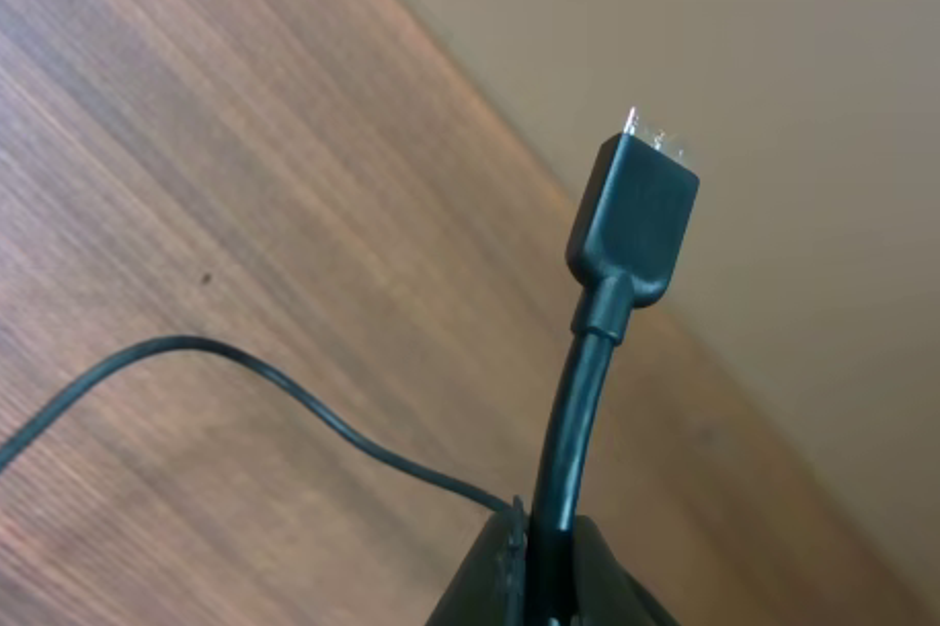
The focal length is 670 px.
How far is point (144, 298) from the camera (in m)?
0.304
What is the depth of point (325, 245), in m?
0.371
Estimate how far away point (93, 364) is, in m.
0.283
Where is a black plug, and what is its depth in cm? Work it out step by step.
Location: (637, 204)
Edge pixels: (579, 213), (680, 247)
Size in pixels = sqrt((680 - 579)**2 + (247 - 213)**2) = 107 px
True size ~ 1.6 cm
Distance = focal length * true size / size in pixels = 670 * 1.6 / 107 = 10.0 cm
